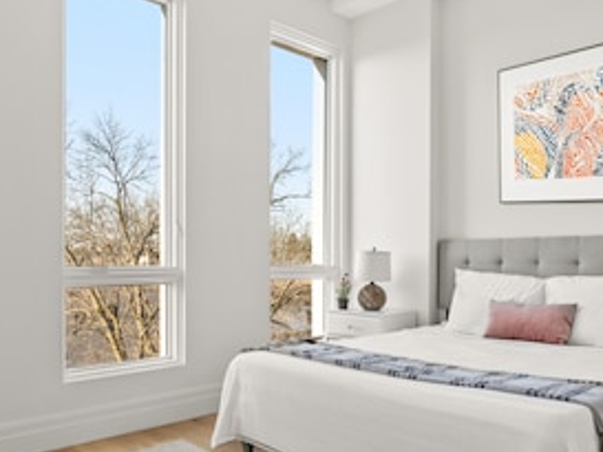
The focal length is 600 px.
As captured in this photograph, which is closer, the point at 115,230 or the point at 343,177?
the point at 115,230

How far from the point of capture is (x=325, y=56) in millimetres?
5218

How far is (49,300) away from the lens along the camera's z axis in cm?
315

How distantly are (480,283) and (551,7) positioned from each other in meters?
1.84

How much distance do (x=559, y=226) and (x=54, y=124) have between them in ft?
10.4

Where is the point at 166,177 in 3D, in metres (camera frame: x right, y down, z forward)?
(-0.91, -0.31, 3.92)

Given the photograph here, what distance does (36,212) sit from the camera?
10.3 ft

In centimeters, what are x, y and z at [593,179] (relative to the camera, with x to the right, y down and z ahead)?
(173, -25, 403)

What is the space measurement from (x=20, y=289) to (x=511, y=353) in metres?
2.54

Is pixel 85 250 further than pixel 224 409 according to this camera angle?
Yes

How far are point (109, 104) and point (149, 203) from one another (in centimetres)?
66

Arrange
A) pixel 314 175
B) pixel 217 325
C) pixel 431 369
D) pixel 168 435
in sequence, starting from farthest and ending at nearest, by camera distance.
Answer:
1. pixel 314 175
2. pixel 217 325
3. pixel 168 435
4. pixel 431 369

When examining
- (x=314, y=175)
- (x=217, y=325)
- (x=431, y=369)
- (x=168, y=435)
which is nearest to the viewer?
(x=431, y=369)

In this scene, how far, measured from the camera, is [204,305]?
13.1 ft

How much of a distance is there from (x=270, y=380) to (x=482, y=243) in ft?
7.35

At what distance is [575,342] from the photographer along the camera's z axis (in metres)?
3.46

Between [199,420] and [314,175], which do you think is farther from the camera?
[314,175]

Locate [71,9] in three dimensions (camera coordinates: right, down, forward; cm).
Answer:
(-139, -127, 353)

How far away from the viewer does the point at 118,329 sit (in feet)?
11.8

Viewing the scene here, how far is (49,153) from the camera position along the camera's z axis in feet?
10.5

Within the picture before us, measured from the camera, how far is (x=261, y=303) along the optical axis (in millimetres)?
4408

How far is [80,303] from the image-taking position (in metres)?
3.43

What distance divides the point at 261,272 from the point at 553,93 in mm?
2218
